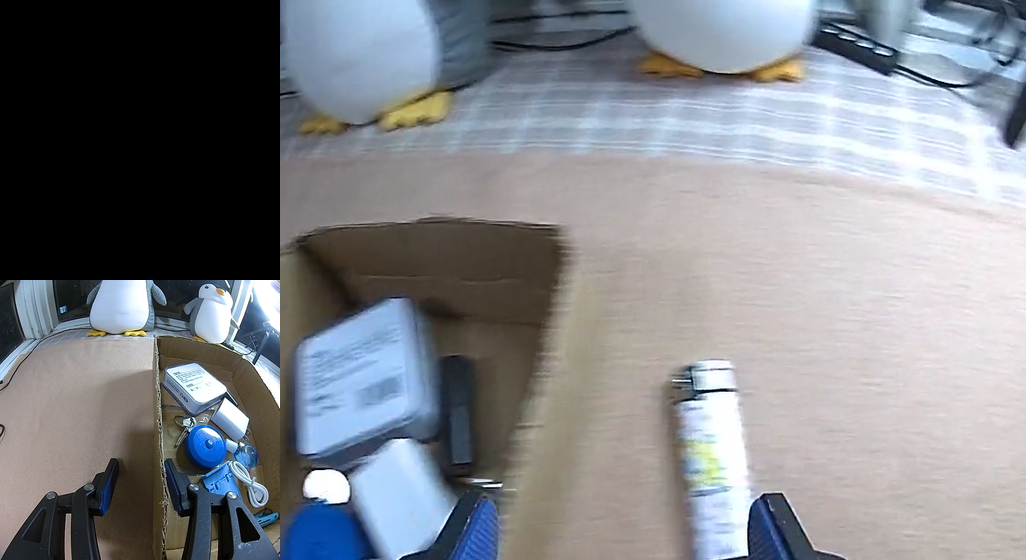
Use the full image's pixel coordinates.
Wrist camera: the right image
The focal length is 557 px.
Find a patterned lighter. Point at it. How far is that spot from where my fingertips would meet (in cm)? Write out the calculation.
Where the fingertips would meet: at (625, 513), depth ≈ 12.9 cm
Patterned lighter: at (707, 456), depth ≈ 20.9 cm
Ahead = object depth − fingertip depth = 20.9 − 12.9 = 8.0 cm
Right of the fingertips ≈ 3.2 cm
Down from the fingertips ≈ 0.0 cm
Total distance = √(ahead² + right² + down²) = √(8.0² + 3.2² + 0.0²) = 8.6 cm
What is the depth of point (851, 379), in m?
0.22
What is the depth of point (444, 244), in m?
0.23
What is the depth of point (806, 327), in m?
0.23
